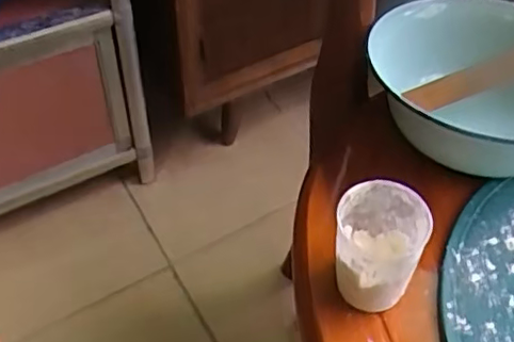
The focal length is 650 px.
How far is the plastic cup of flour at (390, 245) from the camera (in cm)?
44.9
